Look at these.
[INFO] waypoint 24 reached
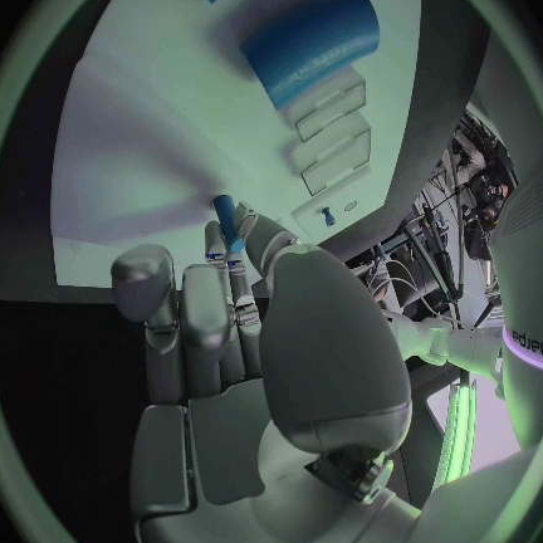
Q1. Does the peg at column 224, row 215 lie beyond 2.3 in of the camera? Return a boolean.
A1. True

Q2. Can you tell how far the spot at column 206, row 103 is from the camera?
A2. I'd say 3.0 in.

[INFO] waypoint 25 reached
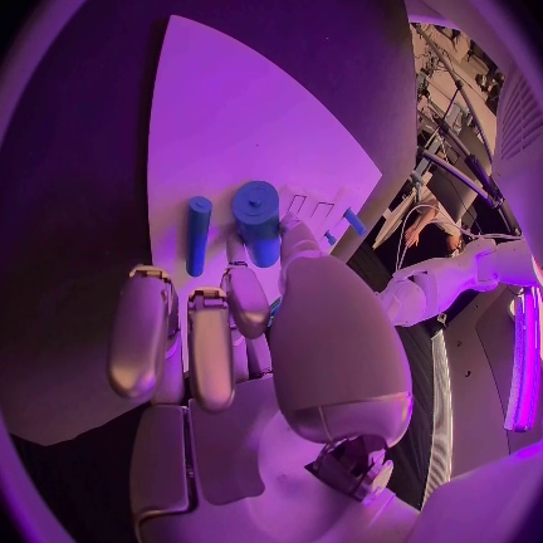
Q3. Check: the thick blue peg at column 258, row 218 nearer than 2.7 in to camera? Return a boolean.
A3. False

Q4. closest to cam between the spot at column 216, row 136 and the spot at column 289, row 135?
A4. It looks like the spot at column 216, row 136 is nearer.

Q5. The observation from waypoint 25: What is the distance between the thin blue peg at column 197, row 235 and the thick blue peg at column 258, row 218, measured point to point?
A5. I'd say 1.5 in.

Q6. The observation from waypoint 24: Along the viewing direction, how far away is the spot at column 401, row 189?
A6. It's roughly 10.4 in from the lens.

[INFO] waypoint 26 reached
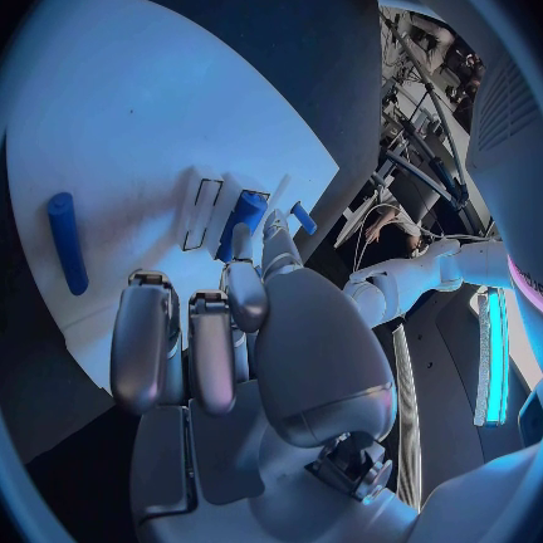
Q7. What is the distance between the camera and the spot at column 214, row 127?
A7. 3.5 in from the camera.

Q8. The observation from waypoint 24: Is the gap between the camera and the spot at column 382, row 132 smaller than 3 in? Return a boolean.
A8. False

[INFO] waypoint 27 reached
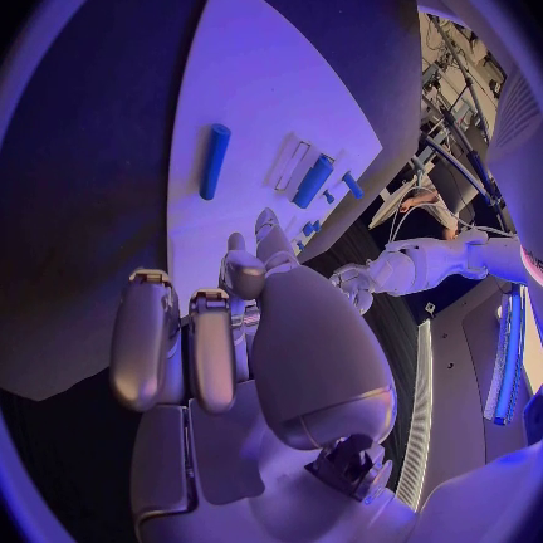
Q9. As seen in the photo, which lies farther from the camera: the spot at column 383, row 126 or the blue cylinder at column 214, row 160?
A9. The spot at column 383, row 126 lies farther out.

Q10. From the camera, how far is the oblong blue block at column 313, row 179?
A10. About 7.3 in.

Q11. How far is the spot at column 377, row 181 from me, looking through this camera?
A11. Depth: 18.6 in.

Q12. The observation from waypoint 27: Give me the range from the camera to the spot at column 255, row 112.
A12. Looks like 4.3 in.

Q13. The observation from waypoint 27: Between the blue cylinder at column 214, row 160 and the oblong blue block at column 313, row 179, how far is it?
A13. Looks like 4.8 in.

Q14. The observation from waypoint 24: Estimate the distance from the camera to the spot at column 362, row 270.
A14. About 66.0 in.

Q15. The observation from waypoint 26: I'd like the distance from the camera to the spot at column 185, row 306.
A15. Estimated at 8.2 in.

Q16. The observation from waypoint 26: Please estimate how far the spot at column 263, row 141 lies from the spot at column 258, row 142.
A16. The distance is about 0.2 in.

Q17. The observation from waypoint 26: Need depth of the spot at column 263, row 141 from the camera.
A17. Around 5.0 in.

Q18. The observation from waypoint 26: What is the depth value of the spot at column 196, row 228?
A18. It's roughly 4.9 in from the lens.

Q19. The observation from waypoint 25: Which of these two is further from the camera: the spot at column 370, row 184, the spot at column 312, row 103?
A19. I'd go with the spot at column 370, row 184.

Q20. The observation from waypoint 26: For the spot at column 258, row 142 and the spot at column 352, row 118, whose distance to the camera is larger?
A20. Farther: the spot at column 352, row 118

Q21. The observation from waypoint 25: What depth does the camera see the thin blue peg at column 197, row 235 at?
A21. 3.9 in.

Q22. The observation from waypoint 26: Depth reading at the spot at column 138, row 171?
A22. 2.8 in, roughly.

